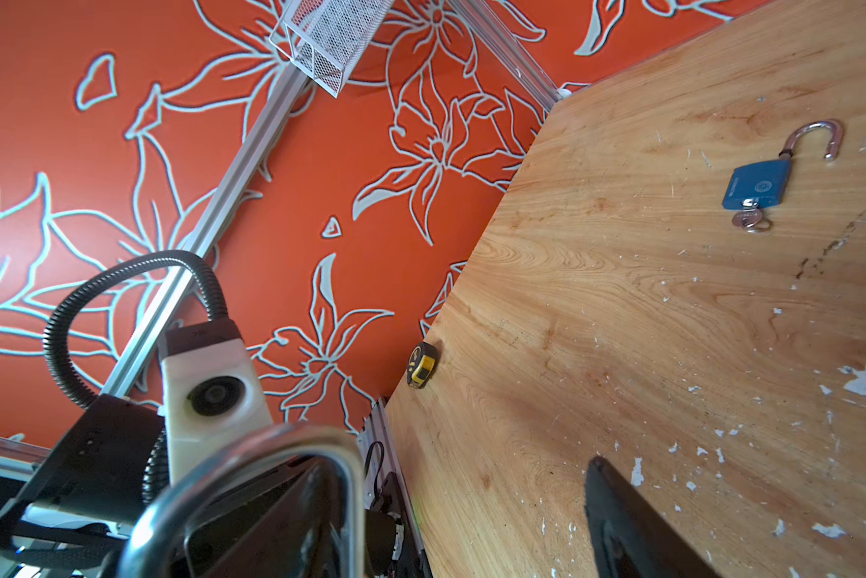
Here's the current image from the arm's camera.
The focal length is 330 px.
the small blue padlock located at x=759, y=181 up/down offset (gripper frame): 3.7 centimetres up.
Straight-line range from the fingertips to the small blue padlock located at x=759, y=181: 33.0 centimetres.
